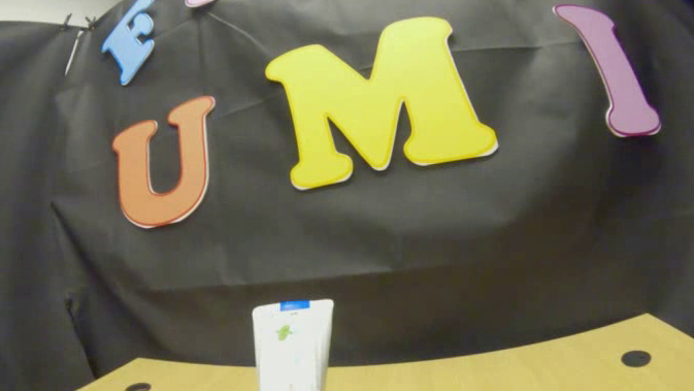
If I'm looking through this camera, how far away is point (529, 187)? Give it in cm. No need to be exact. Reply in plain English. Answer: 47 cm or so.
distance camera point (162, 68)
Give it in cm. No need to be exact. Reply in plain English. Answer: 76 cm, roughly.
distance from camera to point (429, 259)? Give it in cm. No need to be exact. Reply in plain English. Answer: Its depth is about 51 cm.
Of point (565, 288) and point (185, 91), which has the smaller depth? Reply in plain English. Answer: The nearer one is point (565, 288).
